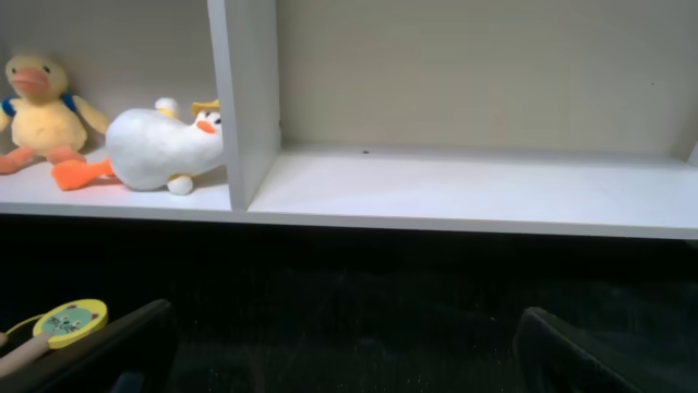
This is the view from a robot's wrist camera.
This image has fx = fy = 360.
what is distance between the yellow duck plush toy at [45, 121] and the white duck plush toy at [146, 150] 15.6 cm
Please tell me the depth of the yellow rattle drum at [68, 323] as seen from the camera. 29.1 cm
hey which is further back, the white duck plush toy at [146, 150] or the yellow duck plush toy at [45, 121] the yellow duck plush toy
